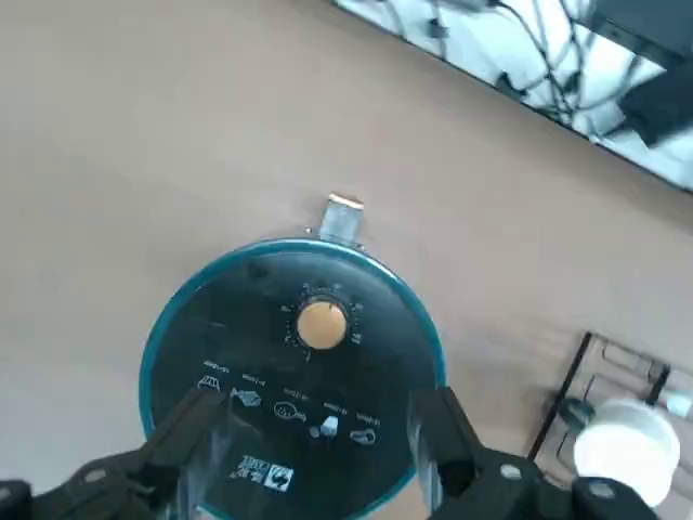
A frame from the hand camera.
Q: The spot at [478, 109] or the spot at [269, 410], which one's closer?
(1) the spot at [478, 109]
(2) the spot at [269, 410]
A: (2)
Q: What is the depth value of the spot at [448, 134]?
(1) 20.7 cm
(2) 55.1 cm
(3) 33.8 cm
(4) 12.7 cm
A: (2)
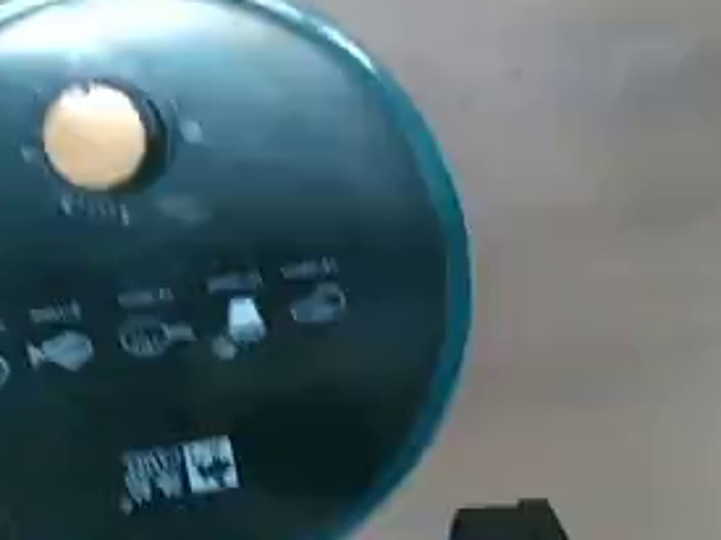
Q: The spot at [669, 224] or the spot at [305, 169], which one's closer?
(1) the spot at [305, 169]
(2) the spot at [669, 224]
A: (1)
Q: What is the depth value of the spot at [646, 376]?
(1) 61.8 cm
(2) 33.7 cm
A: (1)
